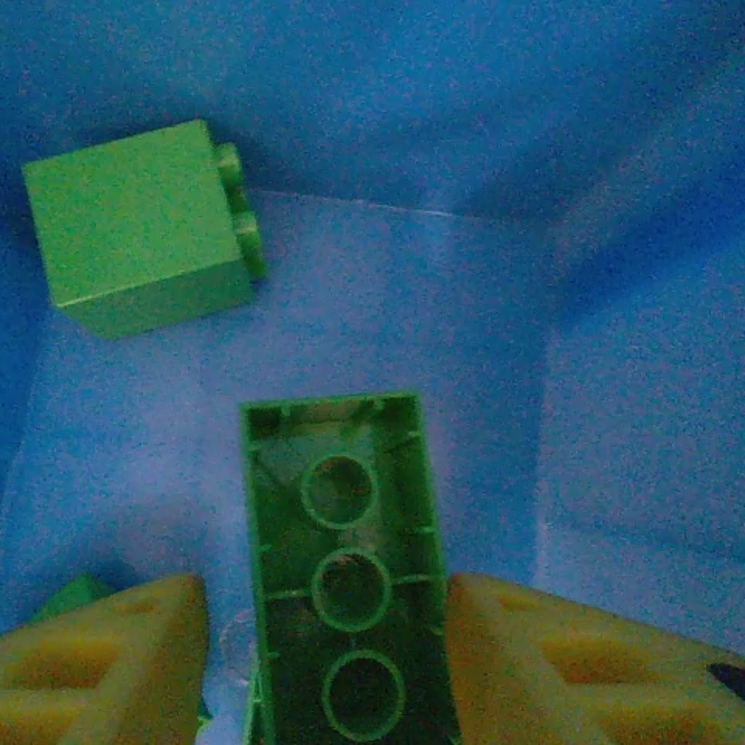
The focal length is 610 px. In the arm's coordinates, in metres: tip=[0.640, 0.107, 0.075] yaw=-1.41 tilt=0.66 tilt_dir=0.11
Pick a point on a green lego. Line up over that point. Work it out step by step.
Green lego: pixel (148, 233)
Spot straight below the gripper: (322, 587)
Gap right in the image ≈ -0.034 m
Gap up in the image ≈ 0.068 m
Image right, in the arm's axes = (cos(yaw), sin(yaw)) = (cos(-1.41), sin(-1.41)) = (0.160, -0.987)
Image up, in the arm's axes = (-sin(yaw), cos(yaw)) = (0.987, 0.160)
Move = gap right × image right + gap up × image up = -0.034 × (0.160, -0.987) + 0.068 × (0.987, 0.160) = (0.062, 0.044) m
Goal = tip + move = (0.640, 0.107) + (0.062, 0.044) = (0.702, 0.151) m
Length of the move = √(0.062² + 0.044²) = 0.076 m
Lined up before the move (within 0.02 m)? 0.076 ≥ 0.02, so no
